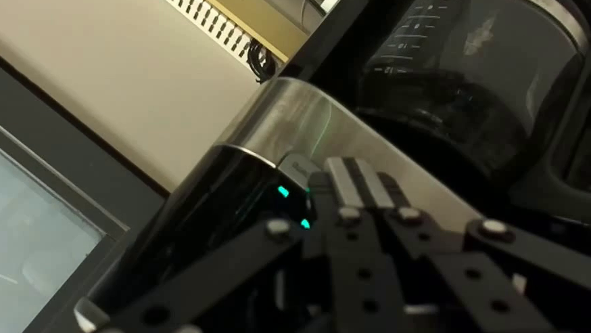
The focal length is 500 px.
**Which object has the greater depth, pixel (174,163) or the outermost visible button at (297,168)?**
pixel (174,163)

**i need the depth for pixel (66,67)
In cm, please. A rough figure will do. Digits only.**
57

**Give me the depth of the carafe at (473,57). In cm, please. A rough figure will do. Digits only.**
29

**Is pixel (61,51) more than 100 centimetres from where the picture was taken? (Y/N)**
N

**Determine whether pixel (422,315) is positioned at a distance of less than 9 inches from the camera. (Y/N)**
Y

